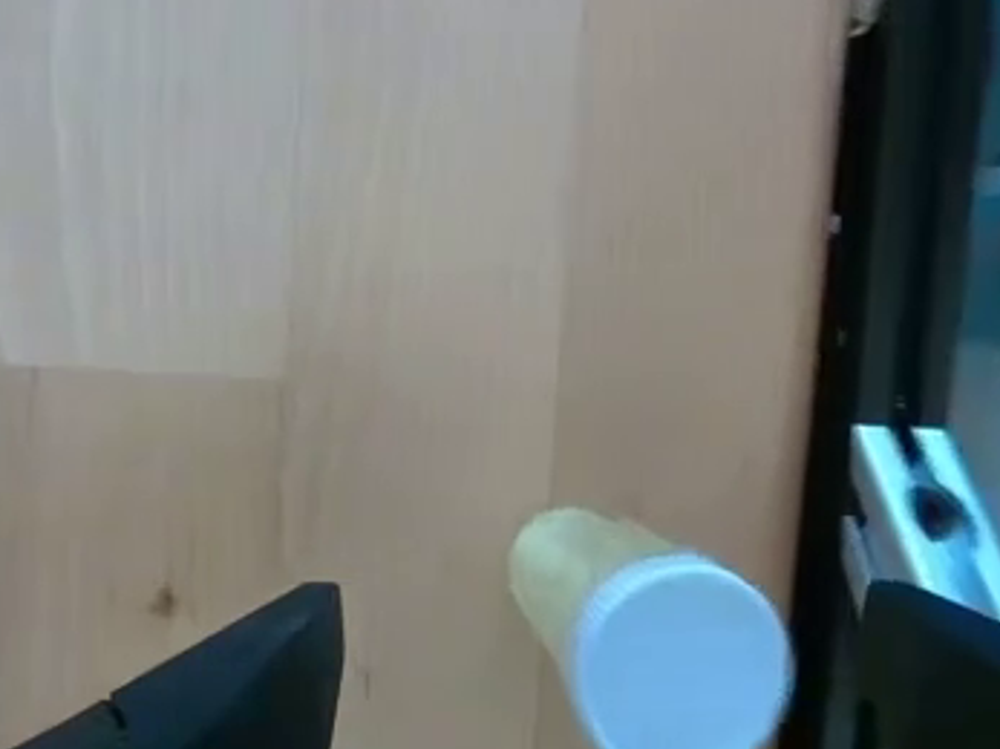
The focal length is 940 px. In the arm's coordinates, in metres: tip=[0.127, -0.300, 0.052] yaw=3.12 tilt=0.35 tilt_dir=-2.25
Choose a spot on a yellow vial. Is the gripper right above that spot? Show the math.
Yellow vial: at (646, 635)
Going straight down, the gripper lands at: (595, 630)
Error right in the image ≈ 0.006 m
Error up in the image ≈ -0.001 m
Image right, in the arm's axes = (cos(yaw), sin(yaw)) = (cos(3.12), sin(3.12)) = (-1.000, 0.022)
Image up, in the arm's axes = (-sin(yaw), cos(yaw)) = (-0.022, -1.000)
Move = error right · image right + error up · image up = 0.006 · (-1.000, 0.022) + (-0.001) · (-0.022, -1.000) = (-0.006, 0.001) m
New position = tip + move = (0.127, -0.300) + (-0.006, 0.001) = (0.121, -0.299) m
Length of the move = √((-0.006)² + 0.001²) = 0.006 m
Lined up (within 0.02 m)? 0.006 < 0.02, so yes
